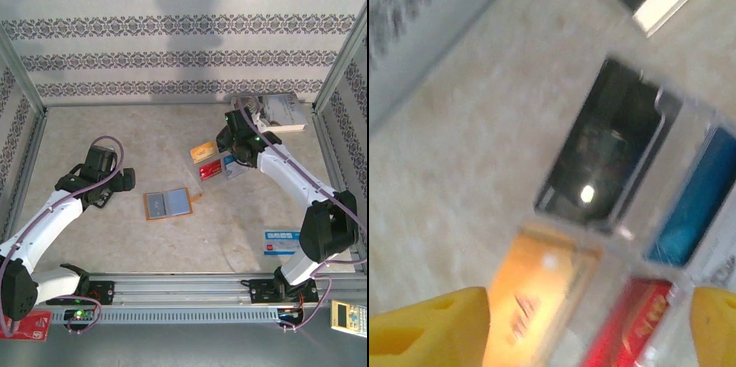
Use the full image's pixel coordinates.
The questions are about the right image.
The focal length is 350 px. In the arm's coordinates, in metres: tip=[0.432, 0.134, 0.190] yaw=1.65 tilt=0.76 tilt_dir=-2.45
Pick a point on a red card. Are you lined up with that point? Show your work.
Red card: pixel (625, 337)
Where the gripper would land if it went straight down: (691, 262)
Gap right in the image: about -0.042 m
Gap up in the image: about -0.047 m
Image right, in the arm's axes = (cos(yaw), sin(yaw)) = (cos(1.65), sin(1.65)) = (-0.079, 0.997)
Image up, in the arm's axes = (-sin(yaw), cos(yaw)) = (-0.997, -0.079)
Move = gap right * image right + gap up * image up = -0.042 * (-0.079, 0.997) + (-0.047) * (-0.997, -0.079) = (0.050, -0.038) m
Target = tip + move = (0.432, 0.134) + (0.050, -0.038) = (0.482, 0.096) m
Distance to move = sqrt(0.050^2 + (-0.038)^2) = 0.063 m
Lined up (within 0.02 m)? 0.063 >= 0.02, so no
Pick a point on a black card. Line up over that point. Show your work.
Black card: pixel (604, 147)
Where the gripper would land if it went straight down: (691, 262)
Gap right in the image: about -0.034 m
Gap up in the image: about 0.064 m
Image right, in the arm's axes = (cos(yaw), sin(yaw)) = (cos(1.65), sin(1.65)) = (-0.079, 0.997)
Image up, in the arm's axes = (-sin(yaw), cos(yaw)) = (-0.997, -0.079)
Move = gap right * image right + gap up * image up = -0.034 * (-0.079, 0.997) + 0.064 * (-0.997, -0.079) = (-0.061, -0.039) m
Target = tip + move = (0.432, 0.134) + (-0.061, -0.039) = (0.371, 0.095) m
Distance to move = sqrt((-0.061)^2 + (-0.039)^2) = 0.072 m
Lined up before the move (within 0.02 m)? 0.072 >= 0.02, so no
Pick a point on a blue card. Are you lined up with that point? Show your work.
Blue card: pixel (700, 196)
Where the gripper would land if it went straight down: (691, 262)
Gap right in the image: about 0.008 m
Gap up in the image: about 0.037 m
Image right, in the arm's axes = (cos(yaw), sin(yaw)) = (cos(1.65), sin(1.65)) = (-0.079, 0.997)
Image up, in the arm's axes = (-sin(yaw), cos(yaw)) = (-0.997, -0.079)
Move = gap right * image right + gap up * image up = 0.008 * (-0.079, 0.997) + 0.037 * (-0.997, -0.079) = (-0.038, 0.005) m
Target = tip + move = (0.432, 0.134) + (-0.038, 0.005) = (0.394, 0.139) m
Distance to move = sqrt((-0.038)^2 + 0.005^2) = 0.038 m
Lined up (within 0.02 m)? 0.038 >= 0.02, so no
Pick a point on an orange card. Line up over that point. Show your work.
Orange card: pixel (537, 298)
Where the gripper would land if it went straight down: (691, 262)
Gap right in the image: about -0.081 m
Gap up in the image: about -0.021 m
Image right, in the arm's axes = (cos(yaw), sin(yaw)) = (cos(1.65), sin(1.65)) = (-0.079, 0.997)
Image up, in the arm's axes = (-sin(yaw), cos(yaw)) = (-0.997, -0.079)
Move = gap right * image right + gap up * image up = -0.081 * (-0.079, 0.997) + (-0.021) * (-0.997, -0.079) = (0.027, -0.079) m
Target = tip + move = (0.432, 0.134) + (0.027, -0.079) = (0.459, 0.055) m
Distance to move = sqrt(0.027^2 + (-0.079)^2) = 0.083 m
Lined up before the move (within 0.02 m)? 0.083 >= 0.02, so no
